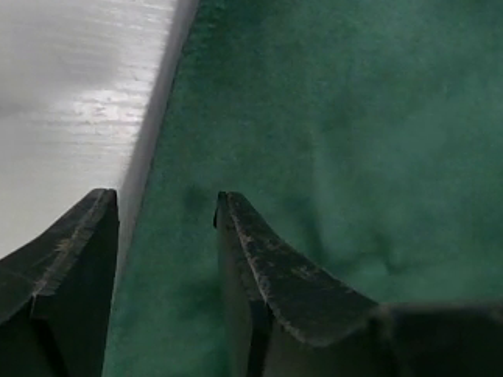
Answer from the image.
How far forward is the fabric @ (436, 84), measured from the fingertips along where the gripper points?
Options: 0.034 meters | 0.151 meters | 0.072 meters
0.072 meters
I need to center on the fabric. Shift left or right?
Options: right | left
right
